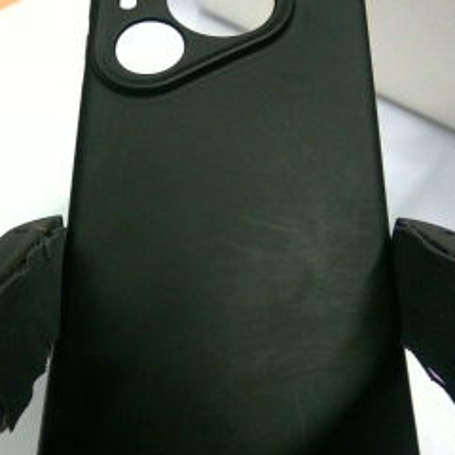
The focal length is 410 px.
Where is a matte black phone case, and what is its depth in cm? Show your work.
Position in the image: (228, 355)
Endpoints: (71, 227), (388, 225)
Apparent size = sqrt((388 - 71)^2 + (227 - 225)^2) = 317 px
Actual size: about 6.6 cm
Depth = focal length * actual size / apparent size = 410 * 6.6 / 317 = 8.5 cm
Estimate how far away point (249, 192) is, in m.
0.088
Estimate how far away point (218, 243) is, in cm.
8.5
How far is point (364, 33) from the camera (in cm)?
9.9
